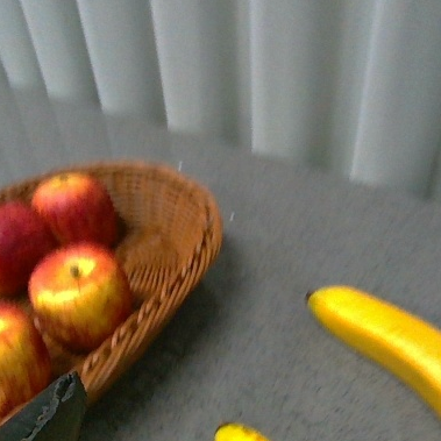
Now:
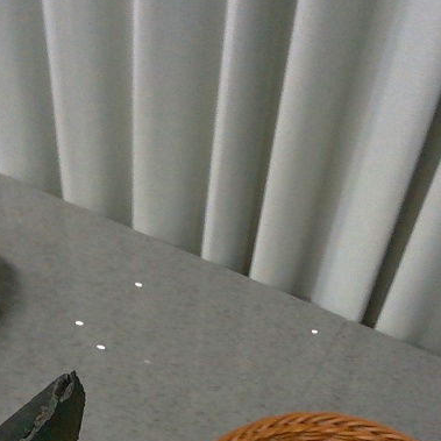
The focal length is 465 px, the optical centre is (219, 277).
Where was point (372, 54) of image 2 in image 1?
out of view
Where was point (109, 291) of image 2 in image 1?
[358, 259]
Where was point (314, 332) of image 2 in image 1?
out of view
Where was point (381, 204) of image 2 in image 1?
out of view
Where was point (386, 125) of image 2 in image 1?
out of view
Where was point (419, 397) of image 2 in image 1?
out of view
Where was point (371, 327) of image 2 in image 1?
out of view
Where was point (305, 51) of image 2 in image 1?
out of view
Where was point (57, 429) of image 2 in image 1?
on the gripper
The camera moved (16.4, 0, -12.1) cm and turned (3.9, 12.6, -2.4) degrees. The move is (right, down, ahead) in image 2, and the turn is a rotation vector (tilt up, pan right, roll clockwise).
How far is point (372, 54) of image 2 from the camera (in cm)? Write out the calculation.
Same point in image 1: out of view, so can't triangulate
Depth by eye ≈ 44.1 cm
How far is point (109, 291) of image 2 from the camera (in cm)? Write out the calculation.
Same point in image 1: (358, 259)
Lens distortion: small
Corrected for the turn = (358, 259) rotated by (-3.9, -12.6, 2.4) degrees = (252, 294)
Shift in x = 252 − 109 = 143 px
Pixels from centre = 252 − 219 = 33 px
Depth = (focal length × move right − pixels from centre × move ahead) ÷ shift = (465 × 16.4 − 33 × (-12.1)) ÷ 143 = (7626 − (-399.3)) ÷ 143 = 8025.3 ÷ 143 = 56.1 cm
